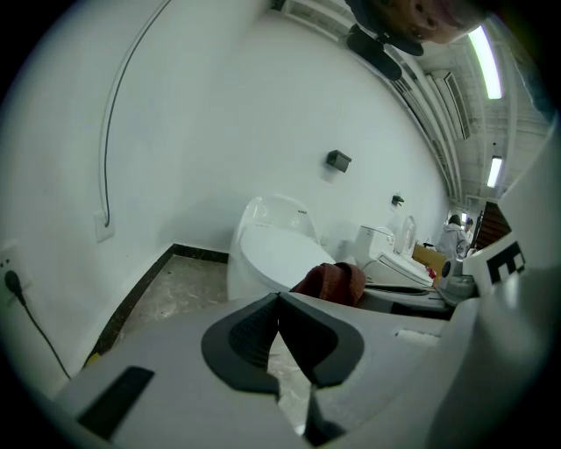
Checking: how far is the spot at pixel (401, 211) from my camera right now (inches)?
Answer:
56.9 in
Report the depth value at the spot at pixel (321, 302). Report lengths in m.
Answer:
0.085 m
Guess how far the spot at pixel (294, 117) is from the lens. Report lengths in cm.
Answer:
82.3 cm
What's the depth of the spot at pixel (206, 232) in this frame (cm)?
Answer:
89.6 cm
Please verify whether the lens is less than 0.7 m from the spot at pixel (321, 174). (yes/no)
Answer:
no
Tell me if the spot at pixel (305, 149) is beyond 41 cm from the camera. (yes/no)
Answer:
yes
